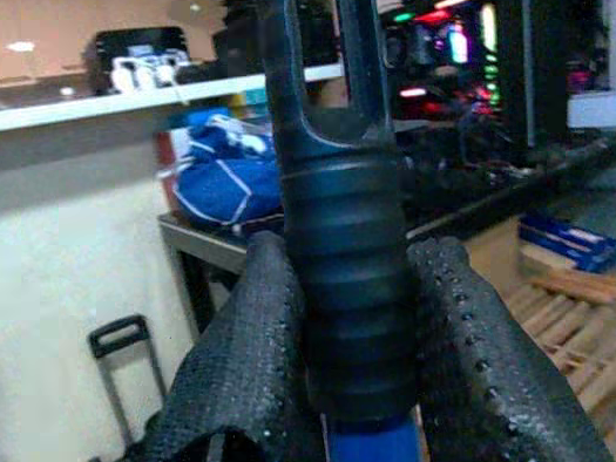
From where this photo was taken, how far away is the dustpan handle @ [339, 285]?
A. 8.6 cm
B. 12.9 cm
A.
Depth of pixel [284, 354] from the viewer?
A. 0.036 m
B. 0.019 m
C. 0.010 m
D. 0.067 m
D.
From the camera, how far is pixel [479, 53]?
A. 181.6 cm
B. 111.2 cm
B.
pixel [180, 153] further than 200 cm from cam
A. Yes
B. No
B.
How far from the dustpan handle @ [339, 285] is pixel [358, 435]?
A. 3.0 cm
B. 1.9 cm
A.
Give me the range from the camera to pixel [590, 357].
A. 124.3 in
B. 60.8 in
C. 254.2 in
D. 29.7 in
D.
